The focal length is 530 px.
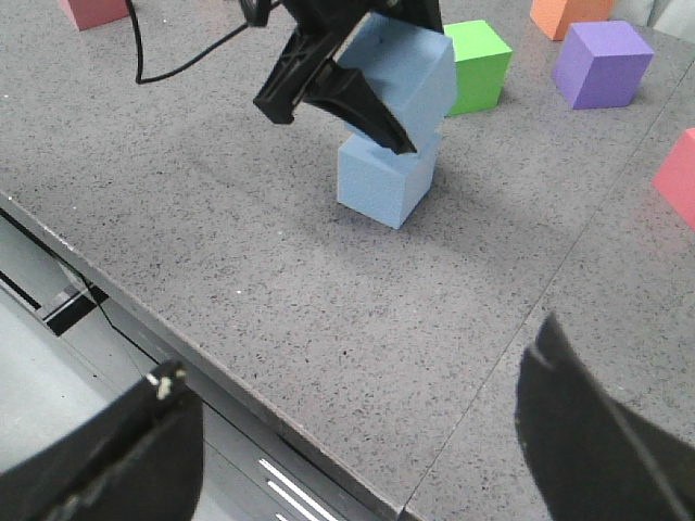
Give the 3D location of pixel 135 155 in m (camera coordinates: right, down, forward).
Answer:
(-0.187, -0.082, 0.480)

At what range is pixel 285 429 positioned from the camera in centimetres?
34.4

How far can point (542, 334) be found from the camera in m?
0.167

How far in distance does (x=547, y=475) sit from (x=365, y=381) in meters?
0.258

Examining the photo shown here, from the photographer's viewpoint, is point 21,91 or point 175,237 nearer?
point 175,237

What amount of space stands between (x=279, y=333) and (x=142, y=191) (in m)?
0.184

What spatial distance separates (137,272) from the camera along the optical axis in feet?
1.316

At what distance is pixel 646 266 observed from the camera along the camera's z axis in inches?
16.59

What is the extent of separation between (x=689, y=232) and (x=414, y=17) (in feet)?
0.960

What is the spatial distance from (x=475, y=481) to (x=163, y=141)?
1.253 feet

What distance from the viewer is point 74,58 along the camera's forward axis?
1.874ft

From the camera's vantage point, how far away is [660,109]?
54.9cm

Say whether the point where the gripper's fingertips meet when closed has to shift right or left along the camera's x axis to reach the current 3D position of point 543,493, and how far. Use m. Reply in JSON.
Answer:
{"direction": "right", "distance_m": 0.035}

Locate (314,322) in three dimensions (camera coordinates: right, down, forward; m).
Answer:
(-0.021, 0.053, 0.380)

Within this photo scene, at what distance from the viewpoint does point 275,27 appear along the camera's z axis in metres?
0.623

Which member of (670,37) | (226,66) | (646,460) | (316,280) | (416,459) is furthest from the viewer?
(670,37)

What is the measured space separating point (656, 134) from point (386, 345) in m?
0.361

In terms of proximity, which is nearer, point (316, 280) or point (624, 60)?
point (316, 280)

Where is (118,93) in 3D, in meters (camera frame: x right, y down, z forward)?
(-0.224, -0.153, 0.536)

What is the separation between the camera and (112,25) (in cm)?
61.3

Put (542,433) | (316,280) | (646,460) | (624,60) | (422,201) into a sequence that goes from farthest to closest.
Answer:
(624,60) → (422,201) → (316,280) → (542,433) → (646,460)

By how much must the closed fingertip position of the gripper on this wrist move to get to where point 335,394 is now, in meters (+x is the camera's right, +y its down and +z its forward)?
(-0.009, 0.063, 0.230)

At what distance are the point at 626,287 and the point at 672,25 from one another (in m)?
0.413

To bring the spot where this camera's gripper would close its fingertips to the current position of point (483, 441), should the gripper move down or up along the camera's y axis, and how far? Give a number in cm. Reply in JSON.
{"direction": "down", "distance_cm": 8.7}

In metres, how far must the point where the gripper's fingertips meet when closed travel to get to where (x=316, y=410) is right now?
0.235

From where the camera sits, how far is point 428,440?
331 mm

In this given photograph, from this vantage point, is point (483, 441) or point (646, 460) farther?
point (483, 441)
